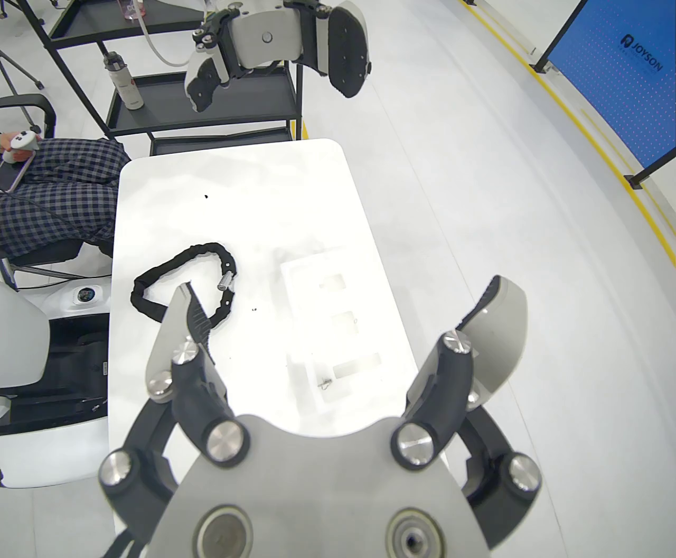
Q1. Which sits in front relative to the camera, the key at pixel 324,381 or the black shelf cart at pixel 246,99? Reply in plain English.
A1. Of the key at pixel 324,381 and the black shelf cart at pixel 246,99, the one in front from the camera's view is the key.

Q2. Any idea how far the key at pixel 324,381 is from the black shelf cart at pixel 246,99 in centimeters? Reply in plain English.
A2. The key at pixel 324,381 and the black shelf cart at pixel 246,99 are 118.7 centimetres apart.

Q3. If you measured straight from pixel 463,270 to the foam tray at pixel 328,328 with a ruler, what would you get in centimeters? Reply in plain English.
A3. The distance from pixel 463,270 to the foam tray at pixel 328,328 is 109.4 centimetres.

